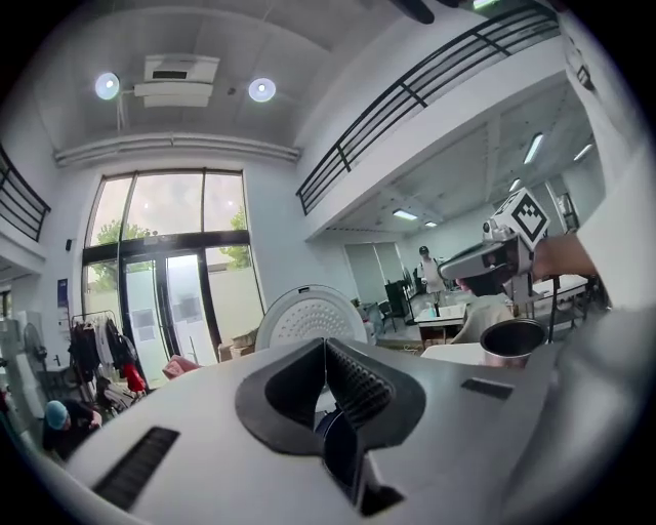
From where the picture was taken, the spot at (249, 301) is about 2.8m away.
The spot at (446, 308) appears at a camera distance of 1.5m.
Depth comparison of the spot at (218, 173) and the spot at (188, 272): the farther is the spot at (218, 173).
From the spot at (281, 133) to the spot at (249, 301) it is 4.3m.
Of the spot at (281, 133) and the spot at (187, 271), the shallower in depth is the spot at (187, 271).
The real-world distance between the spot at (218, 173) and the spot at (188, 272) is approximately 2.5m.
